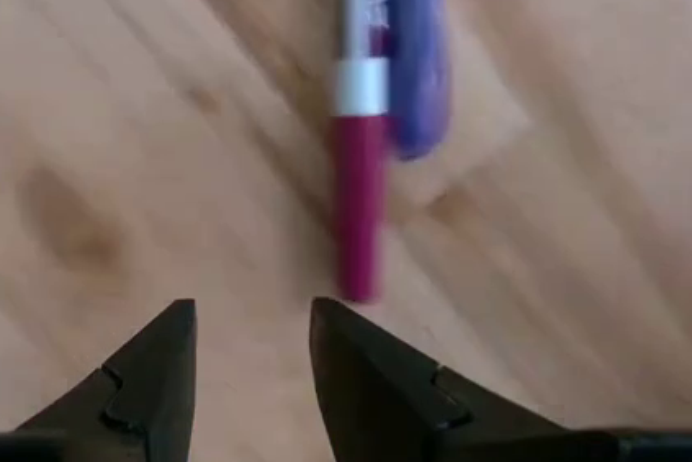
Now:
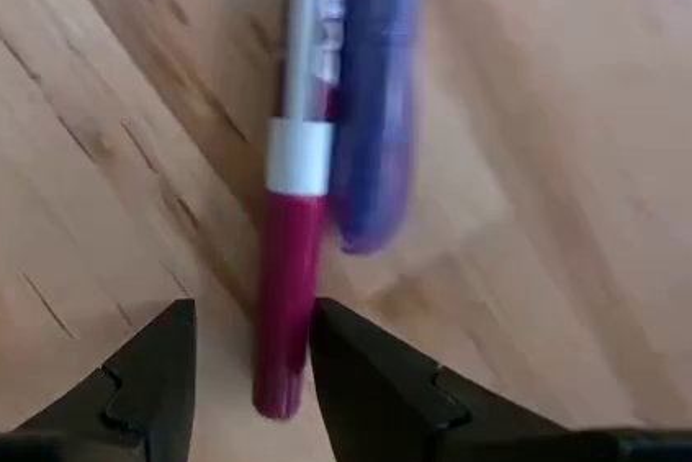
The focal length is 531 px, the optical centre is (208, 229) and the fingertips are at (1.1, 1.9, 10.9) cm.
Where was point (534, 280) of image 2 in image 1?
[558, 181]
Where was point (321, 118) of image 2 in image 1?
[376, 54]
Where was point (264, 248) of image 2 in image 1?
[334, 164]
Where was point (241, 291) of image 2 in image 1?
[318, 203]
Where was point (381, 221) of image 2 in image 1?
[430, 132]
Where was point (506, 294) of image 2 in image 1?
[536, 194]
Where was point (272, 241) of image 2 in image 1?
[344, 152]
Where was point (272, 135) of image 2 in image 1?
[336, 73]
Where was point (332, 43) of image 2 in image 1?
out of view
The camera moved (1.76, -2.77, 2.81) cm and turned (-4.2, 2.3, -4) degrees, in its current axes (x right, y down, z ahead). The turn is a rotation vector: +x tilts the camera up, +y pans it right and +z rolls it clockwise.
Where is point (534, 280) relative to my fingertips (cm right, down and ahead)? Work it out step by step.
Match in image 1: (558, 181)
Lens distortion: small
Without the rotation = (558, 181) rotated by (4.2, -2.3, 4) degrees = (534, 167)
Shift in y = 167 - 280 = -113 px
Pixels from centre = 167 - 229 = -62 px
Depth = (focal length · move down - pixels from centre · move ahead) / shift = (531 · (-2.77) - (-62) · 2.81) / (-113) = (-1470.87 - (-174.22)) / (-113) = -1296.65 / (-113) = 11.5 cm
Right of the camera = (x - centre x) · depth / focal length = (534 - 208) · 11.5 / 531 = 7.1 cm
Down from the camera = (y - centre y) · depth / focal length = (280 - 229) · 11.5 / 531 = 1.1 cm
From the fingertips = (right, down, depth) - fingertips = (7.1, 1.1, 11.5) - (1.1, 1.9, 10.9) = (6.0, -0.8, 0.6) cm
Is that point where the fingertips would close? no
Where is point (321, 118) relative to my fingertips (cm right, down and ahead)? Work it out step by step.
Match in image 1: (376, 54)
Lens distortion: small
Without the rotation = (376, 54) rotated by (4.2, -2.3, 4) degrees = (370, 24)
Shift in y = 24 - 118 = -94 px
Pixels from centre = 24 - 229 = -205 px
Depth = (focal length · move down - pixels from centre · move ahead) / shift = (531 · (-2.77) - (-205) · 2.81) / (-94) = (-1470.87 - (-576.05)) / (-94) = -894.82 / (-94) = 9.5 cm
Right of the camera = (x - centre x) · depth / focal length = (321 - 208) · 9.5 / 531 = 2.0 cm
Down from the camera = (y - centre y) · depth / focal length = (118 - 229) · 9.5 / 531 = -2.0 cm
From the fingertips = (right, down, depth) - fingertips = (2.0, -2.0, 9.5) - (1.1, 1.9, 10.9) = (0.9, -3.9, -1.4) cm
Is that point where the fingertips would close? no
